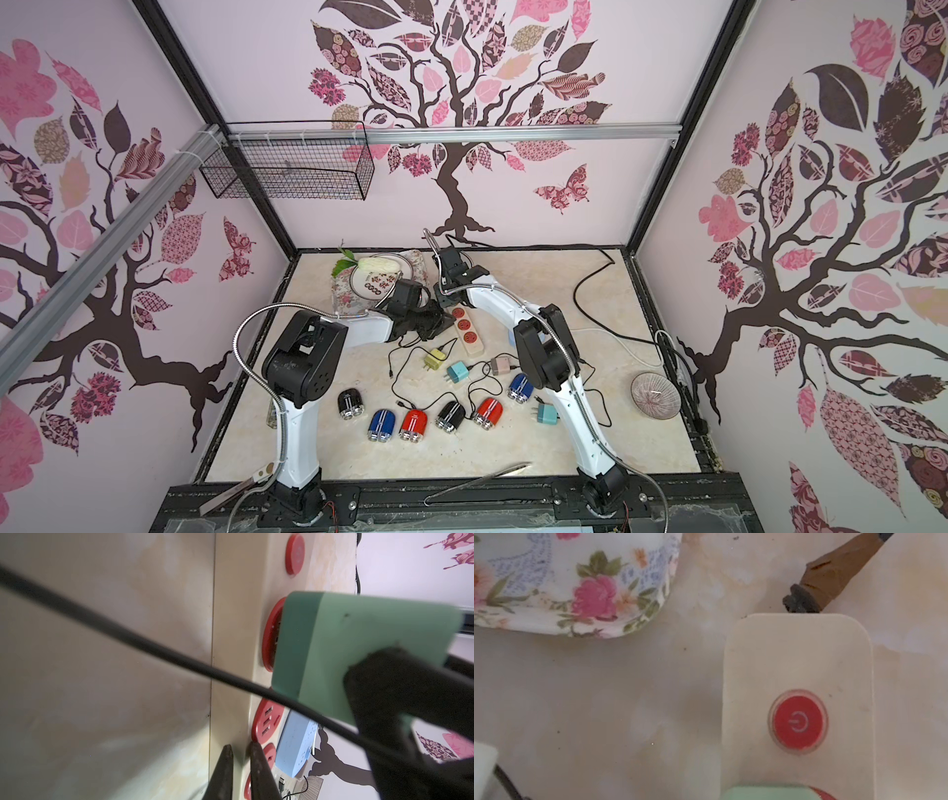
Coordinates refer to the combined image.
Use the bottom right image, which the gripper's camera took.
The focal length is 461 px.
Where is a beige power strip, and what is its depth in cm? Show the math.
Pixel: (795, 659)
Edges: (721, 740), (874, 738)
Size in pixels = sqrt((874 - 721)^2 + (740 - 738)^2) = 153 px
Physical size ≈ 4.7 cm
Distance = focal length * physical size / size in pixels = 461 * 4.7 / 153 = 14.2 cm
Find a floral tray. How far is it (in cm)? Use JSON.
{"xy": [587, 574], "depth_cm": 17.5}
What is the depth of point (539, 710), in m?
0.170
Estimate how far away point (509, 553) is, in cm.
17.7
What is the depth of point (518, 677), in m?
0.172
